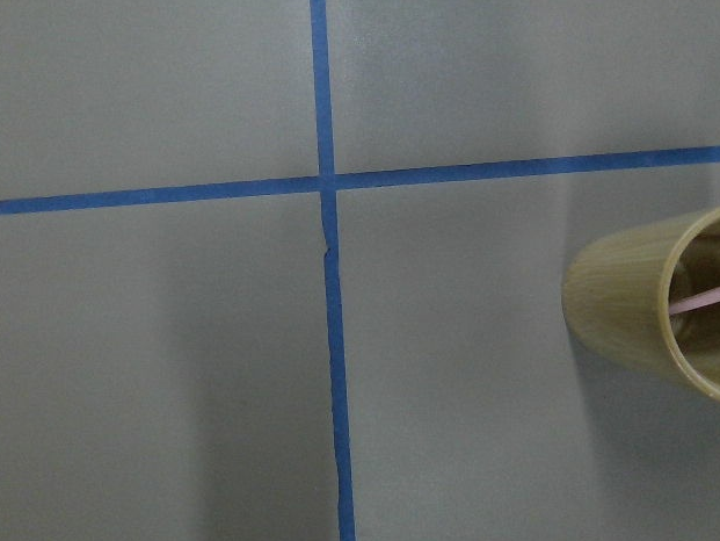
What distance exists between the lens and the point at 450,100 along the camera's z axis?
34.0 cm

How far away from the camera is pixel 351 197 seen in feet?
1.133

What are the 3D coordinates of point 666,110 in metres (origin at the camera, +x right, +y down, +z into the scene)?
(0.190, -0.099, 0.329)

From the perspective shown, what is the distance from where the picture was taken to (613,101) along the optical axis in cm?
33.2

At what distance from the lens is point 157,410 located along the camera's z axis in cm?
35.7

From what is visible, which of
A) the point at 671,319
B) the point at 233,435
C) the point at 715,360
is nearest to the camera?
the point at 715,360

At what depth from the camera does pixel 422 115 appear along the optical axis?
34.2cm

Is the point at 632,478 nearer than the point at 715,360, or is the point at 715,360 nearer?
the point at 715,360

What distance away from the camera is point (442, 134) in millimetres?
341

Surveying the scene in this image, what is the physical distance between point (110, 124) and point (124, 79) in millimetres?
32

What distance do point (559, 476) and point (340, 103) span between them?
27.4cm

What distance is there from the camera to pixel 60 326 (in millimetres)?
362

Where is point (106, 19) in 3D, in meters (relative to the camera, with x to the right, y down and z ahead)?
(-0.170, -0.168, 0.358)

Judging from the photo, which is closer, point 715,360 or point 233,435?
point 715,360

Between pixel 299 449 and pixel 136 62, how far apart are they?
0.911ft

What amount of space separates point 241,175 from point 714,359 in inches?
11.40

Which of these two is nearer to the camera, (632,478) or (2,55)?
(632,478)

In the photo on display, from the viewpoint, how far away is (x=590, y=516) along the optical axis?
1.096 ft

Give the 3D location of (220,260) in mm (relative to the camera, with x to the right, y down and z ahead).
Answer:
(-91, -6, 353)

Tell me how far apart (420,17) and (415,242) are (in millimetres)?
143

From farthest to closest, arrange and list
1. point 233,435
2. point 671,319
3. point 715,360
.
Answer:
point 233,435, point 671,319, point 715,360

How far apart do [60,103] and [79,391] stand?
0.636 ft

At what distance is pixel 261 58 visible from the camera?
35.0 centimetres
